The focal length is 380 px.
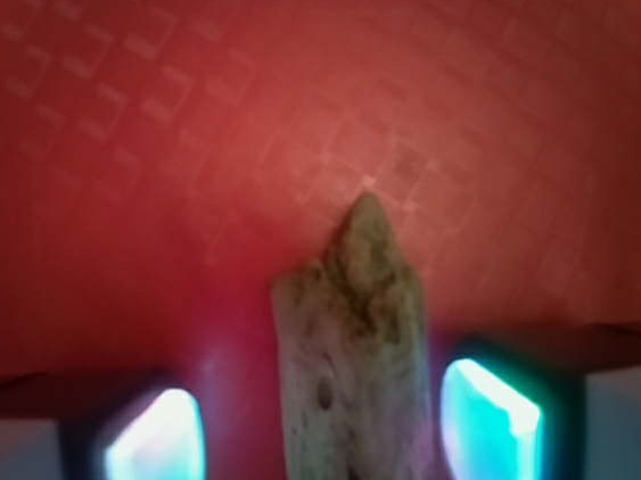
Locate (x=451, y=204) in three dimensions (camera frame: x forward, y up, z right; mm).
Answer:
(71, 7, 25)

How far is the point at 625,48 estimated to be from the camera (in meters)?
0.074

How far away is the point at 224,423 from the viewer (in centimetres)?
6.7

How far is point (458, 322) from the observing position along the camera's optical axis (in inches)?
2.77

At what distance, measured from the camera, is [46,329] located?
0.213ft

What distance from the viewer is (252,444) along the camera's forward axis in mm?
67

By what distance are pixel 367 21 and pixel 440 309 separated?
0.056 meters

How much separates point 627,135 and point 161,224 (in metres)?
0.095

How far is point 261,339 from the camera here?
68 millimetres

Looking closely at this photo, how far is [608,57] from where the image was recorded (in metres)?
0.074

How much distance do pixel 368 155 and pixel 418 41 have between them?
24mm

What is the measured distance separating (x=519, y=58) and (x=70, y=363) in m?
0.104

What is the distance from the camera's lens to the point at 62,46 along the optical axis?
0.066 m

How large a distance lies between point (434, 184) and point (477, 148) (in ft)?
0.037

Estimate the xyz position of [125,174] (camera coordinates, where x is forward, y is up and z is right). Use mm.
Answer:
(66, 12, -35)

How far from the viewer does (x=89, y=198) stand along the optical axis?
0.066 m

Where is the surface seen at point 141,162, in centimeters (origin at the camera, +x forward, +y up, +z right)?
(6.7, 1.4, -3.2)

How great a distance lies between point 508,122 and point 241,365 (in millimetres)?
69
